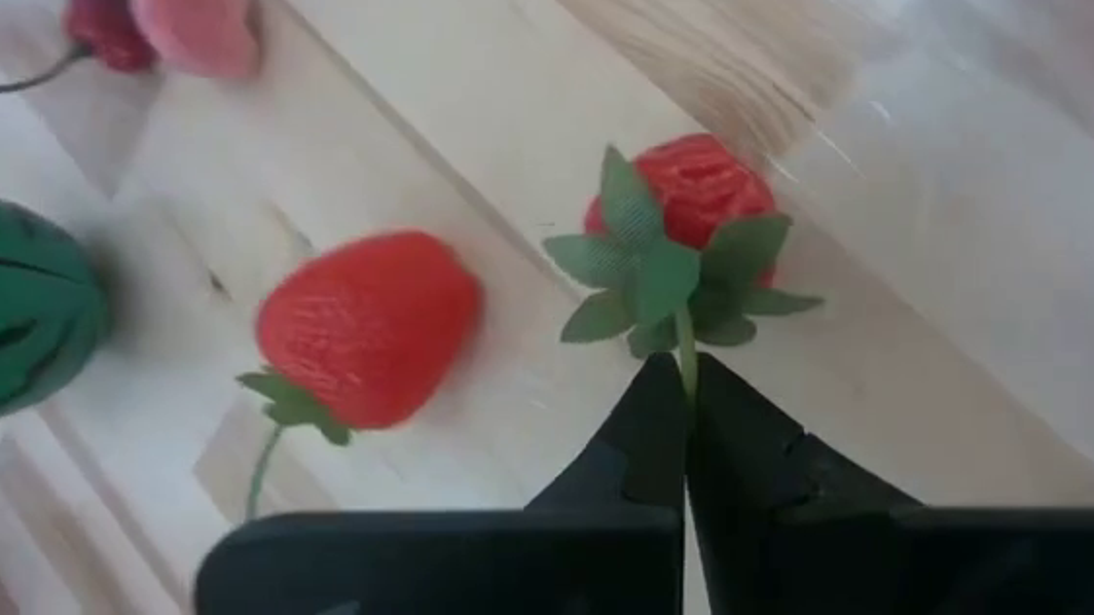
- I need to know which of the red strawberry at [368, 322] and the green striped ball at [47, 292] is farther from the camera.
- the green striped ball
